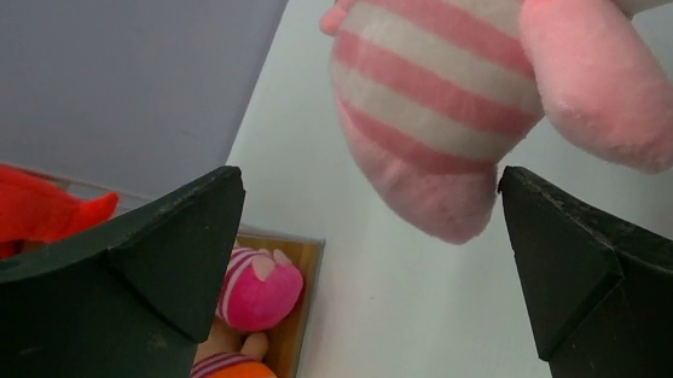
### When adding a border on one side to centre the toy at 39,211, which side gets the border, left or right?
left

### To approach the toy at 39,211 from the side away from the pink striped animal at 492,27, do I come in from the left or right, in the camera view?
left

